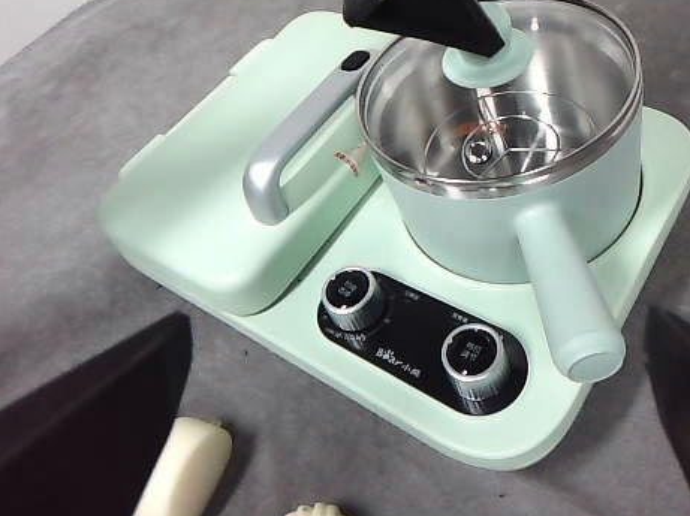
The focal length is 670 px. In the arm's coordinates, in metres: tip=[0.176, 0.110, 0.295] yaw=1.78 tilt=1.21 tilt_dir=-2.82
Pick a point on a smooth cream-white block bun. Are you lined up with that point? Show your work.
Smooth cream-white block bun: at (193, 456)
Where the gripper would land if it went straight down: below the image
Offset right in the image: about -0.203 m
Offset up in the image: about 0.107 m
Image right, in the arm's axes = (cos(yaw), sin(yaw)) = (cos(1.78), sin(1.78)) = (-0.208, 0.978)
Image up, in the arm's axes = (-sin(yaw), cos(yaw)) = (-0.978, -0.208)
Move = offset right * image right + offset up * image up = -0.203 * (-0.208, 0.978) + 0.107 * (-0.978, -0.208) = (-0.062, -0.221) m
New position = tip + move = (0.176, 0.110) + (-0.062, -0.221) = (0.114, -0.111) m
Distance to move = sqrt((-0.062)^2 + (-0.221)^2) = 0.230 m
Lined up (within 0.02 m)? 0.230 >= 0.02, so no
